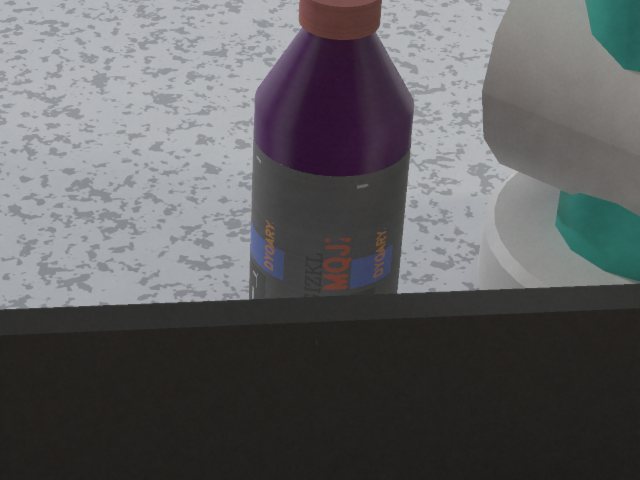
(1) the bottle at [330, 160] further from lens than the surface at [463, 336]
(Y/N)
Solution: Y.
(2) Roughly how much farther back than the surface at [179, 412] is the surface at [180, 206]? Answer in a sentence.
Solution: My estimate is 34.0 centimetres.
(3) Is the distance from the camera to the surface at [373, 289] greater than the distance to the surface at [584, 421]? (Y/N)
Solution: Y.
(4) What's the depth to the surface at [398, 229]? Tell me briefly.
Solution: Looks like 62.7 centimetres.
